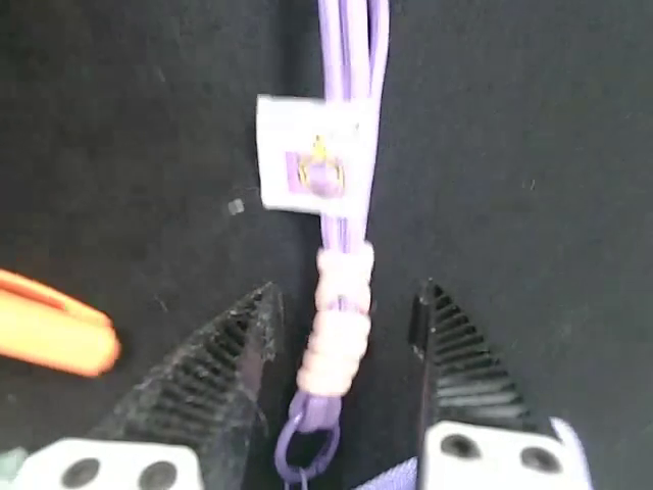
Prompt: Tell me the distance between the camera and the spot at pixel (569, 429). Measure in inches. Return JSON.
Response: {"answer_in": 7.7}

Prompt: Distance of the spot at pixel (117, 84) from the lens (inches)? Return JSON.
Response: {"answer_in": 5.1}

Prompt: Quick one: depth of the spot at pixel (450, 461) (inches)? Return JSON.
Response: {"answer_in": 2.9}

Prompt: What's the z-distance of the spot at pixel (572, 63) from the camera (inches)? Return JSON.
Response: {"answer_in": 7.9}

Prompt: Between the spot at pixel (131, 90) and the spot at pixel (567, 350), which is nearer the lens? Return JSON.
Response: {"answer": "spot at pixel (131, 90)"}

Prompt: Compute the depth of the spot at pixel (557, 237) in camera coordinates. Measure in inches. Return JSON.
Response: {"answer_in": 7.6}

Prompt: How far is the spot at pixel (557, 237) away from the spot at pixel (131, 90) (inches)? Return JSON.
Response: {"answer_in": 6.7}

